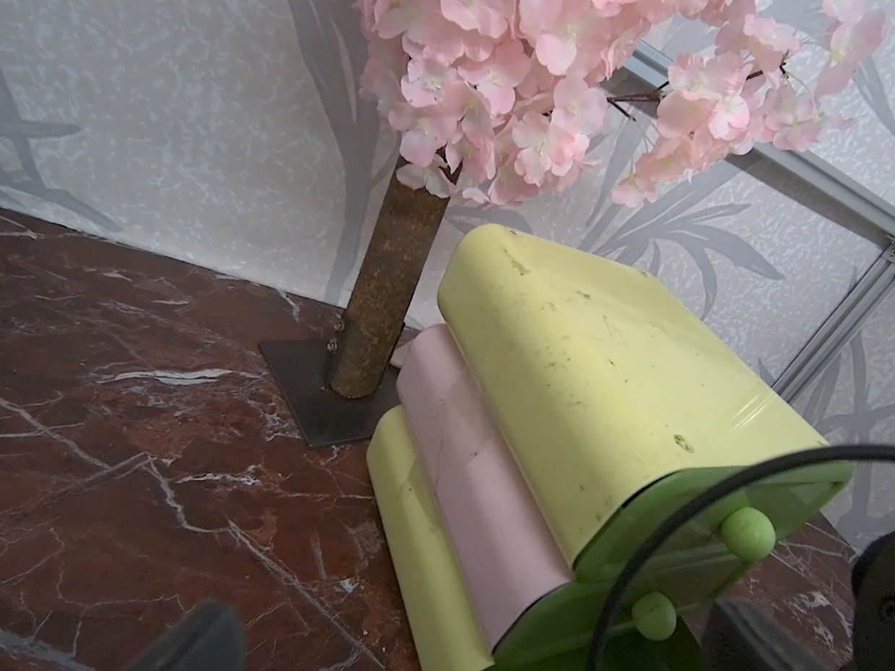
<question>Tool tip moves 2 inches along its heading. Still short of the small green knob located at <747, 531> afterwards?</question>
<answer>yes</answer>
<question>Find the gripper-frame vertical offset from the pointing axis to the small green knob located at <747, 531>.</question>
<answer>Move 3.6 inches down.</answer>
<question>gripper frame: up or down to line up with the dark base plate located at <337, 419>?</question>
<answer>You'd move down.</answer>
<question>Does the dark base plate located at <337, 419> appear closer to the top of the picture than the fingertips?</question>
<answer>Yes.</answer>
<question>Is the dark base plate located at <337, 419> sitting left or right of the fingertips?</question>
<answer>Left.</answer>
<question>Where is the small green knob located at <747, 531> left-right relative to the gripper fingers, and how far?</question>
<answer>5.3 inches right, approximately.</answer>
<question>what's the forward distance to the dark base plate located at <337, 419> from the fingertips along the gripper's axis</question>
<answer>About 12.4 inches.</answer>
